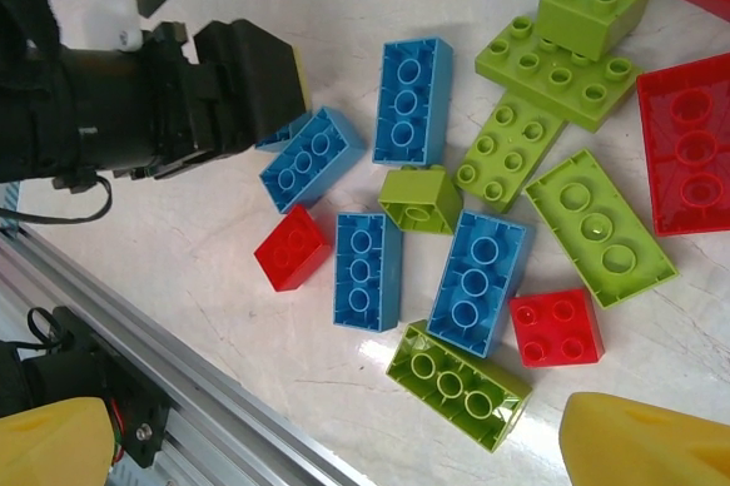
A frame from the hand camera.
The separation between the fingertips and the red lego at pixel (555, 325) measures 15.7 cm.
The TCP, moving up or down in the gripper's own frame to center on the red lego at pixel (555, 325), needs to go 5.7 cm down.
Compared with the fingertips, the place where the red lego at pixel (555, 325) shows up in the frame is higher.
